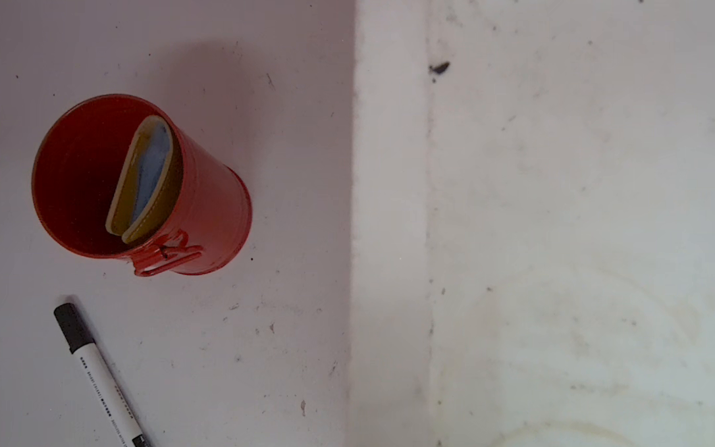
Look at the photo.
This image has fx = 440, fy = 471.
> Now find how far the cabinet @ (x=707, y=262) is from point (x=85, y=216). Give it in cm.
32.3 cm
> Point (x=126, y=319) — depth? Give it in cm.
37.1 cm from the camera.
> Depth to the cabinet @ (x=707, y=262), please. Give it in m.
Approximately 0.114 m.
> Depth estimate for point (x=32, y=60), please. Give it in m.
0.428 m.
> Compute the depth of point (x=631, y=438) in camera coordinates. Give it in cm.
It's 11.1 cm away.
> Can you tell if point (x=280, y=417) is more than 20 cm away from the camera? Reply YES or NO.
YES
